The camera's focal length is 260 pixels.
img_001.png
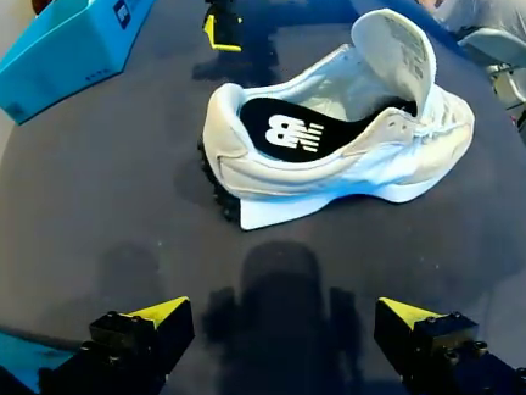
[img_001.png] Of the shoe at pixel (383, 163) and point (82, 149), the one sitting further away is point (82, 149).
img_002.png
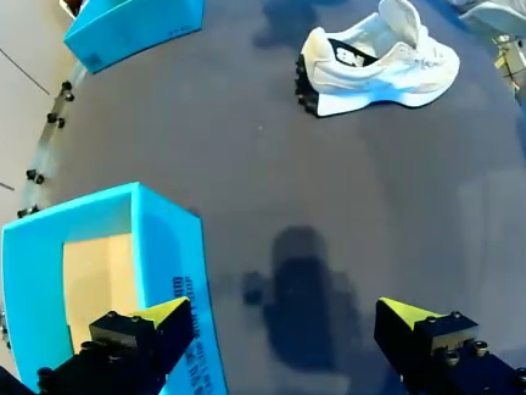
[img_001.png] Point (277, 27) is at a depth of 359 mm.
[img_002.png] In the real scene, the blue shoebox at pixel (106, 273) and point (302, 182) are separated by 323 mm, point to point.
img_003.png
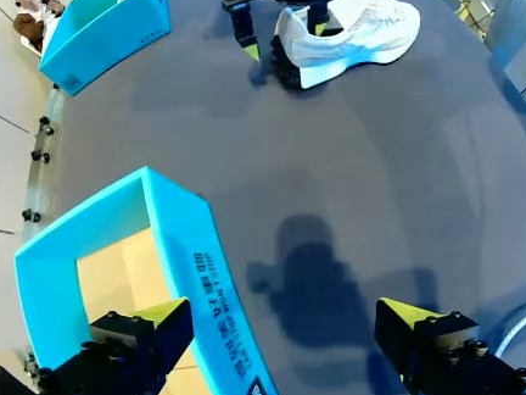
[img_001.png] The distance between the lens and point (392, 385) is 168 mm.
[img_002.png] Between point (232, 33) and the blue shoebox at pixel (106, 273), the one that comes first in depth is the blue shoebox at pixel (106, 273).
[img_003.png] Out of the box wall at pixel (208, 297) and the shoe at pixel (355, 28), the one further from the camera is the shoe.
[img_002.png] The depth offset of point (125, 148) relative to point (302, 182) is 64 mm.
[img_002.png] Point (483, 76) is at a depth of 339 mm.
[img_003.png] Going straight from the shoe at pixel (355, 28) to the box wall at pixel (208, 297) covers 373 mm.
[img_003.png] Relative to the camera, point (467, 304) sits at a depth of 251 mm.
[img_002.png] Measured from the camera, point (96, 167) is 396 mm away.
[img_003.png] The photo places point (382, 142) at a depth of 326 mm.
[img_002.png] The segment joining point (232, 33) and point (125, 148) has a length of 298 mm.
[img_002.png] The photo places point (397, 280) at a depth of 277 mm.
